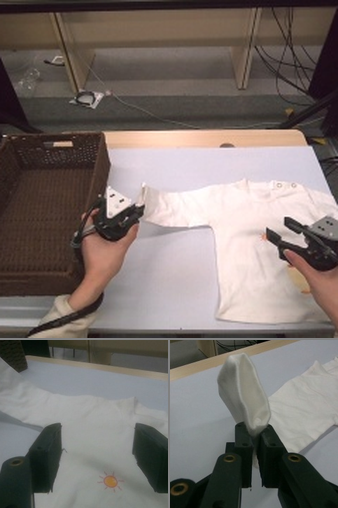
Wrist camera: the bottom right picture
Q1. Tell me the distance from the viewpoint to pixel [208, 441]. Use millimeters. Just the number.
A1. 215

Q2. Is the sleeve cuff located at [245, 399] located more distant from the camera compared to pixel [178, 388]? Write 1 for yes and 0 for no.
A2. 0

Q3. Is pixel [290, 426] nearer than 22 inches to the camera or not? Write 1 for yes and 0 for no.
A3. 1

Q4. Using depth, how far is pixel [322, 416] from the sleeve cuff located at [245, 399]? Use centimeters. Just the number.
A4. 19.5

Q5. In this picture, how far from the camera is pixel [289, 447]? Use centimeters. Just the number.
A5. 21.4

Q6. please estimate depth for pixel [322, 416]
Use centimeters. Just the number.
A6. 25.6

